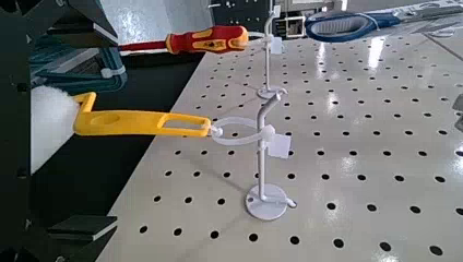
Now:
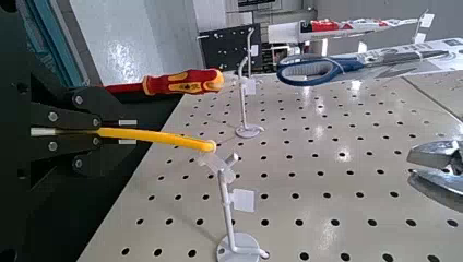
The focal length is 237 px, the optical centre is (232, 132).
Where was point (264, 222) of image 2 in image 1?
[291, 175]
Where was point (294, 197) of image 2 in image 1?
[319, 154]
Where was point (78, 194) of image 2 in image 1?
[105, 150]
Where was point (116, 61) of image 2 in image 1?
[127, 30]
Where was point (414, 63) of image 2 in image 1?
[457, 18]
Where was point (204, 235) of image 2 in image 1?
[232, 186]
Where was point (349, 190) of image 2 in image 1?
[376, 149]
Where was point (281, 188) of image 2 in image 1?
[306, 146]
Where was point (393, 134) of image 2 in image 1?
[423, 97]
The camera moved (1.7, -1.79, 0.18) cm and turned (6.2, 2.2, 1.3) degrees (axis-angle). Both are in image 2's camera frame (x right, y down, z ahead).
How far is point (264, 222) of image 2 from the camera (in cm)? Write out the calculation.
Match in image 1: (291, 175)
Lens distortion: small
With the camera's turn undone = (291, 175) rotated by (-6.2, -2.2, -1.3) degrees = (284, 200)
Disparity in y = 200 − 222 = -22 px
Pixels from centre = 200 − 132 = 68 px
Depth = (focal length × move down − pixels from centre × move ahead) / disparity = (237 × (-1.79) − 68 × 0.18) / (-22) = (-424.23 − 12.24) / (-22) = -436.47 / (-22) = 19.8 cm
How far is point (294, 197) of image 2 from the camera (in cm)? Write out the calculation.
Match in image 1: (319, 154)
Lens distortion: small
With the camera's turn undone = (319, 154) rotated by (-6.2, -2.2, -1.3) degrees = (311, 178)
Disparity in y = 178 − 197 = -19 px
Pixels from centre = 178 − 132 = 46 px
Depth = (focal length × move down − pixels from centre × move ahead) / disparity = (237 × (-1.79) − 46 × 0.18) / (-19) = (-424.23 − 8.28) / (-19) = -432.51 / (-19) = 22.8 cm
